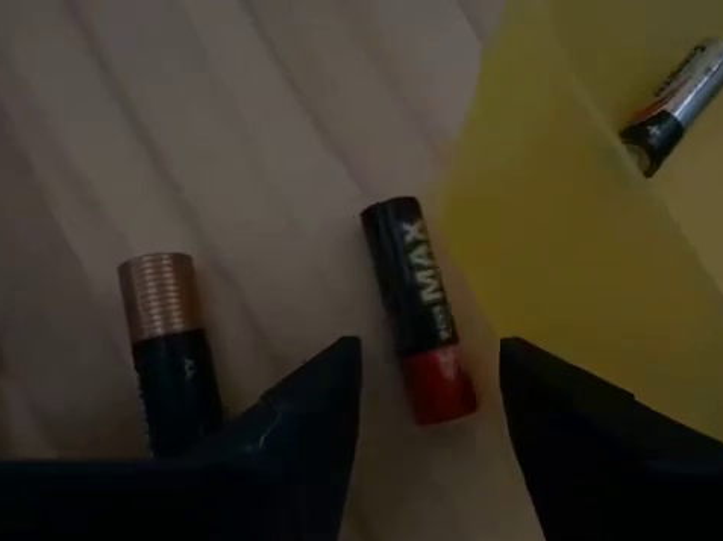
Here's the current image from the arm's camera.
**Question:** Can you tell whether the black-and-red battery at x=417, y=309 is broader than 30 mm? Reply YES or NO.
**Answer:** NO

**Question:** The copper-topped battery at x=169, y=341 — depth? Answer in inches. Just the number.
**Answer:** 3.7

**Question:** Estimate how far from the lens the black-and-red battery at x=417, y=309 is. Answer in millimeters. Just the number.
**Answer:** 104

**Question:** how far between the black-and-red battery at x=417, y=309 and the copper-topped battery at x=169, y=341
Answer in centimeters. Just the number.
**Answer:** 5.0

